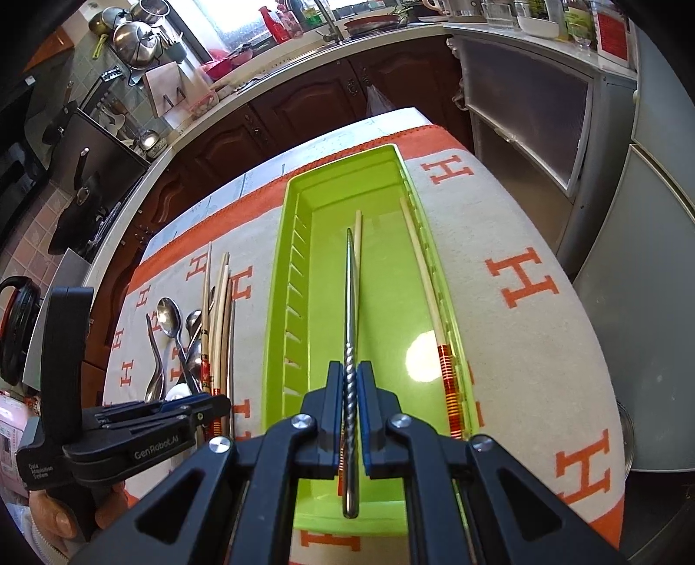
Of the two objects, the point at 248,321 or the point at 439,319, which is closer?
the point at 439,319

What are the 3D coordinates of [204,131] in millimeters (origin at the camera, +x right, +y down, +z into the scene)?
(-521, -609, 716)

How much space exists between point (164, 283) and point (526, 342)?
480 mm

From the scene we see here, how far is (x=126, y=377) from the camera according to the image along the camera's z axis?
0.985 feet

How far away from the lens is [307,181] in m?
0.258

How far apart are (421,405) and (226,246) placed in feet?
1.006

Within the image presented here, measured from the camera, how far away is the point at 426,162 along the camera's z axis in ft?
0.869

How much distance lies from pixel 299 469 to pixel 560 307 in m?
0.190

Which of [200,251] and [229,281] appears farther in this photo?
[200,251]

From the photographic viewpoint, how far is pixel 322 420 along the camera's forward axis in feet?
0.271

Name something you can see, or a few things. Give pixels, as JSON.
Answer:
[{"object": "metal chopstick", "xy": [349, 304]}]

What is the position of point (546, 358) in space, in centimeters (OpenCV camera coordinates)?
(13.0, 3.9, 13.6)

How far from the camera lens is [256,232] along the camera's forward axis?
312 millimetres

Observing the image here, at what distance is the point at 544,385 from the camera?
129 mm

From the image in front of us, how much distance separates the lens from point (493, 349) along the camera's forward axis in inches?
6.08

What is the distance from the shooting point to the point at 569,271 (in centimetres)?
58.7

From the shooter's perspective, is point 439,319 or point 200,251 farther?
point 200,251

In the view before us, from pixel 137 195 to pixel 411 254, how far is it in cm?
80.7
